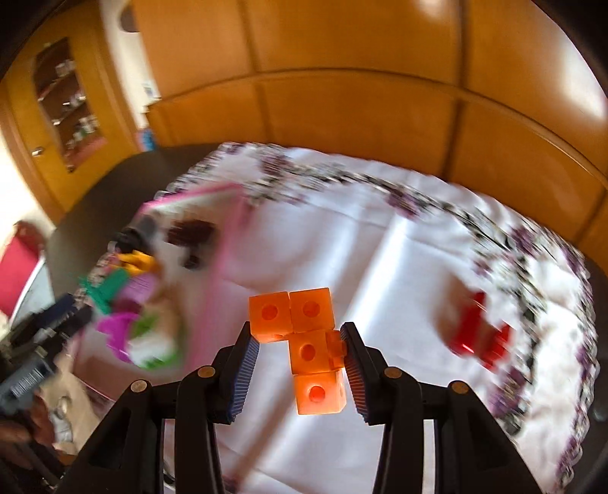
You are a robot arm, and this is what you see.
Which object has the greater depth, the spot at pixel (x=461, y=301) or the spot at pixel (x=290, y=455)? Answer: the spot at pixel (x=461, y=301)
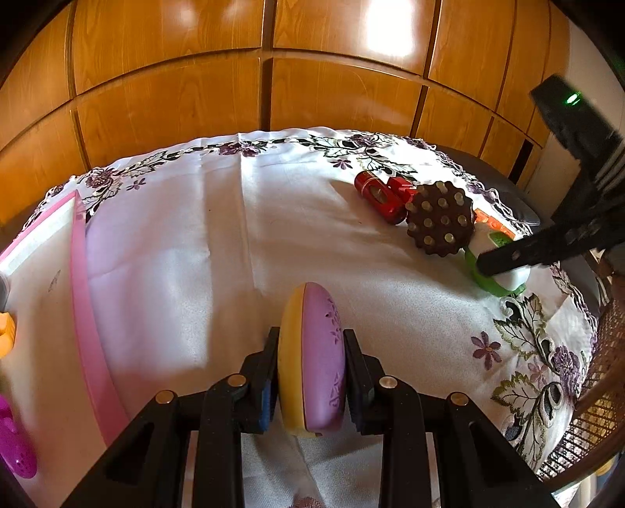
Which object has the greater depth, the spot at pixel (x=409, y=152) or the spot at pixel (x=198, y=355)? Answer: the spot at pixel (x=409, y=152)
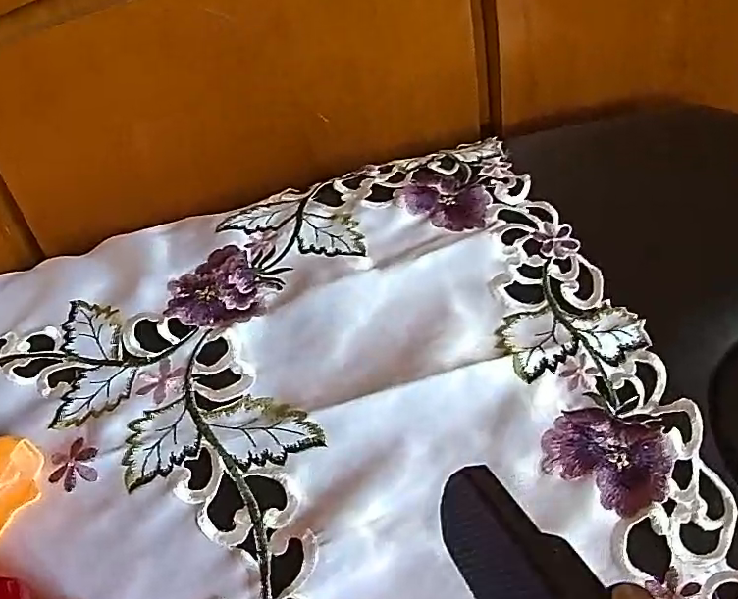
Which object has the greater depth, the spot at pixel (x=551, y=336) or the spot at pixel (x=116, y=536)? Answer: the spot at pixel (x=551, y=336)
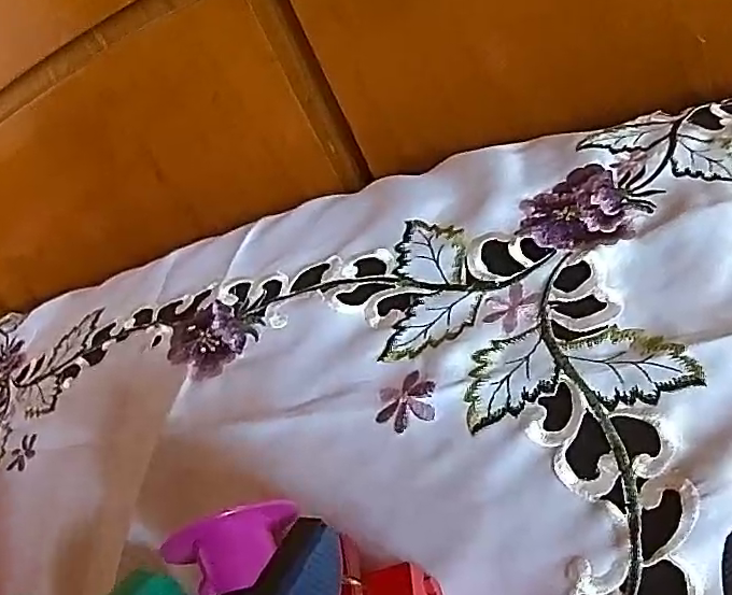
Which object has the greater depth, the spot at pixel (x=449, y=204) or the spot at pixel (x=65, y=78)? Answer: the spot at pixel (x=65, y=78)
